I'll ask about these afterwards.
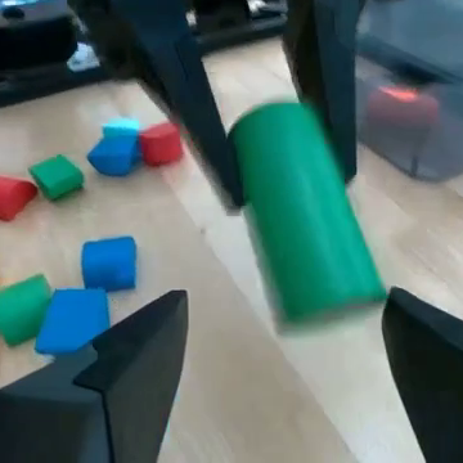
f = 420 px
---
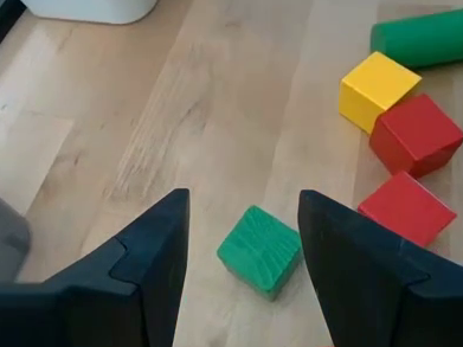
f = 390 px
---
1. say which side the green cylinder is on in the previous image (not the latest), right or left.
right
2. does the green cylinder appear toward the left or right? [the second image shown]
right
